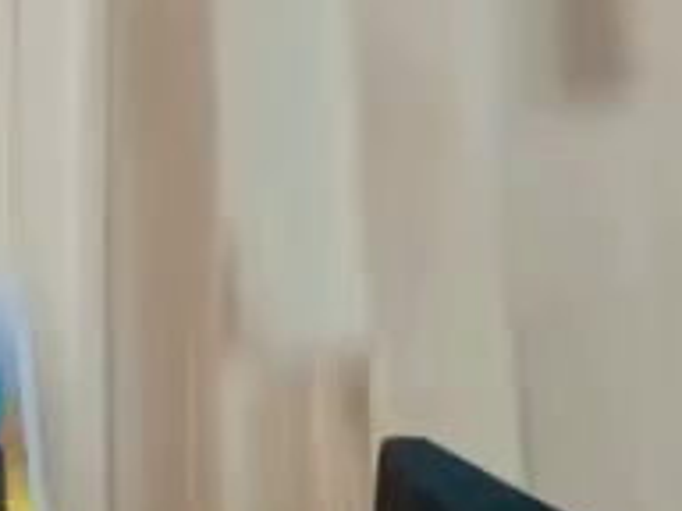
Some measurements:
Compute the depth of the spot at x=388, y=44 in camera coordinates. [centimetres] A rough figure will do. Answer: About 37 centimetres.
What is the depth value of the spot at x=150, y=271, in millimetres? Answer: Depth: 343 millimetres.
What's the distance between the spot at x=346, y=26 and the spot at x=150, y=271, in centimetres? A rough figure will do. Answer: 10 centimetres
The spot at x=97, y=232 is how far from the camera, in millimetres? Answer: Approximately 343 millimetres.
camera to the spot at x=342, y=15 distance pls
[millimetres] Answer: That's 372 millimetres.
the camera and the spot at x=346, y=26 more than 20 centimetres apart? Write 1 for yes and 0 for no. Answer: 1
